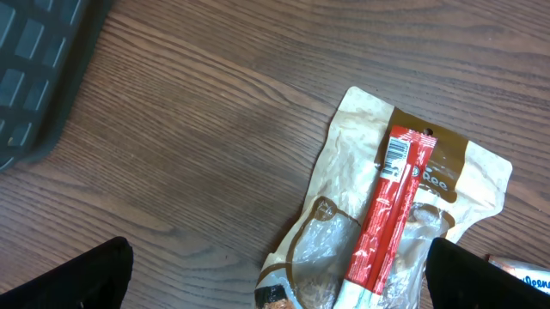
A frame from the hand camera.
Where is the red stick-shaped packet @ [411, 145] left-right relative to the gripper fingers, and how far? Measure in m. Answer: Right by 0.103 metres
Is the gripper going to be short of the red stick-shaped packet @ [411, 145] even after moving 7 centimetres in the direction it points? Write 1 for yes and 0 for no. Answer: 1
